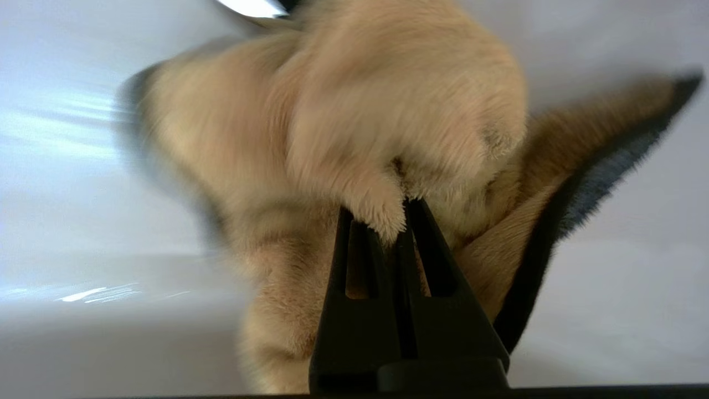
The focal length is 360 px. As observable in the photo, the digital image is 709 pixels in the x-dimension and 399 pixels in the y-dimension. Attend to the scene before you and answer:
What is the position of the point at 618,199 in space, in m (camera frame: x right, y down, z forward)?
(0.117, -0.001, 0.158)

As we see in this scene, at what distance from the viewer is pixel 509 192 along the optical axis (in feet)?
0.44

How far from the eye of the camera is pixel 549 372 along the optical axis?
18.4 centimetres

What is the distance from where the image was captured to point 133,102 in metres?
0.13

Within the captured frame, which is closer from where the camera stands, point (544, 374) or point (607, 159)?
point (607, 159)

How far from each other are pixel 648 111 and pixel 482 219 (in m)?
0.07

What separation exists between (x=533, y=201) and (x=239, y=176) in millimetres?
104

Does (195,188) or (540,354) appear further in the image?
(540,354)

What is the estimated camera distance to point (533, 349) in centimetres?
18.2

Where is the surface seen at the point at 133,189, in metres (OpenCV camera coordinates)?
(-0.088, -0.005, 0.140)

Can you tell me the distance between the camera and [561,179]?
0.429ft

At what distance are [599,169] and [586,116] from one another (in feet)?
0.07

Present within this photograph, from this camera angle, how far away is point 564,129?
0.13 m

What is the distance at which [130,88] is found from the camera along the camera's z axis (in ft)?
0.42

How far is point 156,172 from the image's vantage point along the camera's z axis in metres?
0.14

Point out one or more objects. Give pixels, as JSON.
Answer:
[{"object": "mustard-yellow towel", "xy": [343, 122]}]

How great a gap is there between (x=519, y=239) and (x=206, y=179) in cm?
11.2

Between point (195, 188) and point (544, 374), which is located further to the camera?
point (544, 374)
